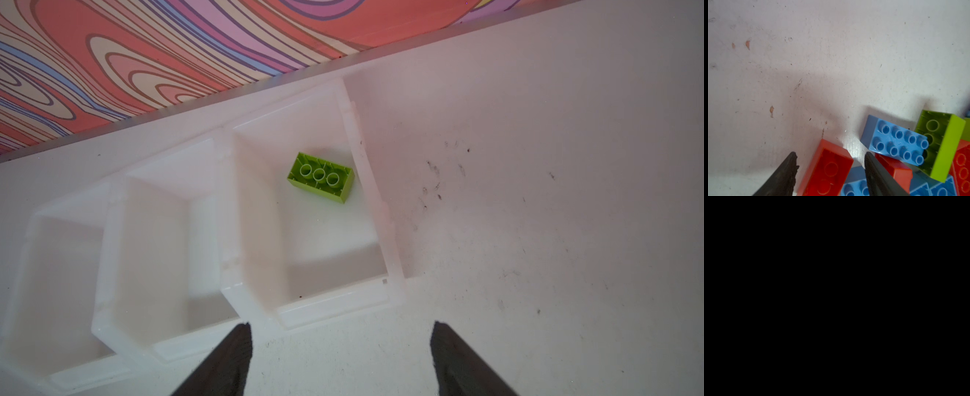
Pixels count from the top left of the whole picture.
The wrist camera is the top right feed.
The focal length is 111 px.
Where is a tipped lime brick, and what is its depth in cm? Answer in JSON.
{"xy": [941, 144], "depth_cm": 11.1}
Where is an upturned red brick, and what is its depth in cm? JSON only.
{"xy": [827, 170], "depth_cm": 10.1}
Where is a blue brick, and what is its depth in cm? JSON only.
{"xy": [893, 141], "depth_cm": 11.5}
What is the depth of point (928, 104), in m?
0.143
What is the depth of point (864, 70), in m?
0.126
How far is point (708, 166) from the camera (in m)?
0.103
